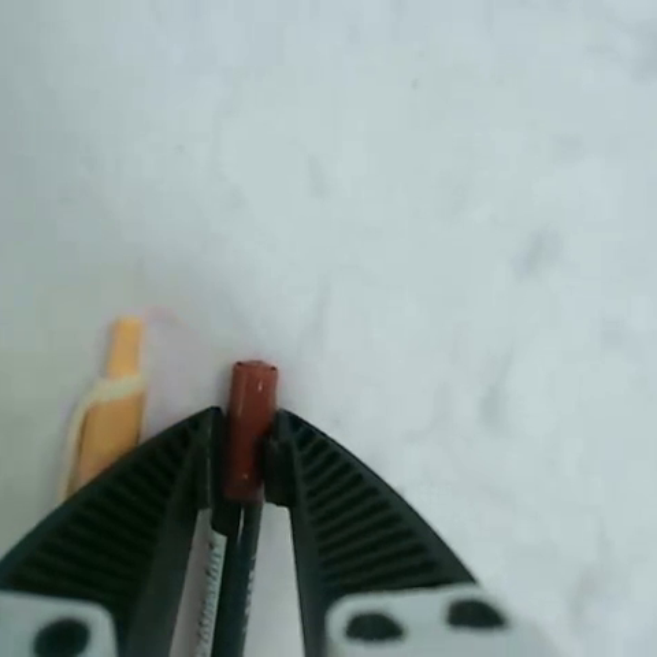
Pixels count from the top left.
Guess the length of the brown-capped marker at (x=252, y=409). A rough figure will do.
About 3 centimetres
